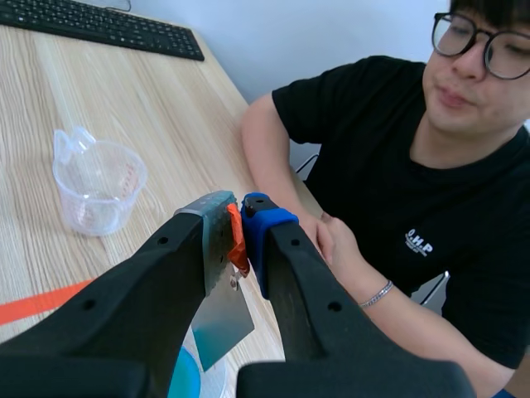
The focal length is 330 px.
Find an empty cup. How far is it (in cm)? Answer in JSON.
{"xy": [95, 183], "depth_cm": 42.8}
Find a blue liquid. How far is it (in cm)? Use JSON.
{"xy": [184, 377], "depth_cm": 31.9}
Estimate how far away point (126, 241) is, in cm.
40.9
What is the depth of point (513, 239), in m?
0.47
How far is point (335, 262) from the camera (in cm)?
49.3
